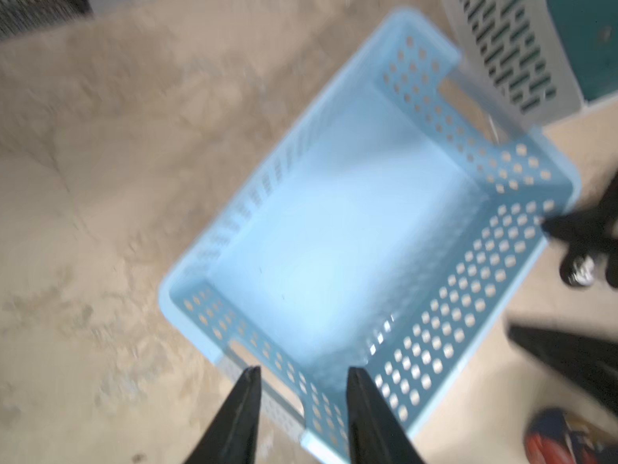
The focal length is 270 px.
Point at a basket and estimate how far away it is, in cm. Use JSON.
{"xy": [364, 258], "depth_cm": 27.9}
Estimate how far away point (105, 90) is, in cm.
26.7
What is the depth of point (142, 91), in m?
0.269
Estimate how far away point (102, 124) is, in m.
0.265
